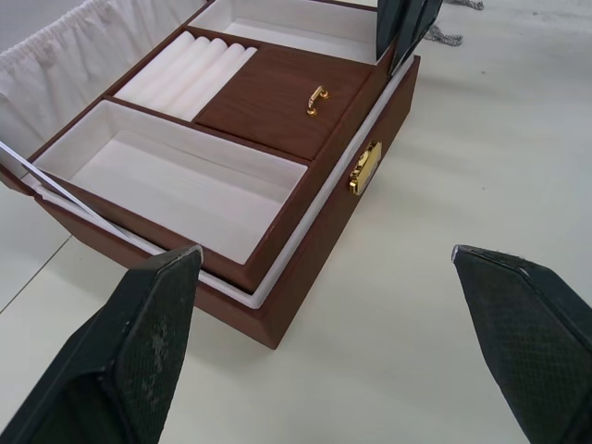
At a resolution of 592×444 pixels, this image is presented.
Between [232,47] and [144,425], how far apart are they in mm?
271

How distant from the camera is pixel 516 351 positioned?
73 mm

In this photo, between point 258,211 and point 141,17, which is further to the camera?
point 141,17

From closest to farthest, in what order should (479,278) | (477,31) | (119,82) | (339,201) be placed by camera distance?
(479,278) < (339,201) < (119,82) < (477,31)

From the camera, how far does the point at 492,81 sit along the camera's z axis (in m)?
0.312

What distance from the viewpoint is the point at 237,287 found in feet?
0.553

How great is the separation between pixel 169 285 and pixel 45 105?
0.224 m

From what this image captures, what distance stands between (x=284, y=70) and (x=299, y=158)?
0.268 feet

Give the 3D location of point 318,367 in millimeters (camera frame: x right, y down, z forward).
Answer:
(12, 80, 198)

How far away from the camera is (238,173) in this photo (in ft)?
0.743

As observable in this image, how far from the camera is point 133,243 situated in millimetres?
187

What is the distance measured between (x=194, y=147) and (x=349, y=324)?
0.477 feet

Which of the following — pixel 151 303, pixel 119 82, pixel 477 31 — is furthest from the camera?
pixel 477 31

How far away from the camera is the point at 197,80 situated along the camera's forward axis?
0.858 ft

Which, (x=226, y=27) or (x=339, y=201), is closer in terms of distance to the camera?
(x=339, y=201)

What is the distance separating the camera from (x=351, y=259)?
0.761ft

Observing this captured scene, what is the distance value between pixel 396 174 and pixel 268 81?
0.112m

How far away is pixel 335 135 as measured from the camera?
196 millimetres

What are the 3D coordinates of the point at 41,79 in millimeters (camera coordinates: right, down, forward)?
(-161, -89, 227)

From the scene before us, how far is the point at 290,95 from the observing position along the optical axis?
22.9 cm

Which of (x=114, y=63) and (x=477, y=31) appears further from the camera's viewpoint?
(x=477, y=31)

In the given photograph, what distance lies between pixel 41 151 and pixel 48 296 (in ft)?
0.316

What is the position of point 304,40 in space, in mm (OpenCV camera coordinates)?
(7, -148, 297)
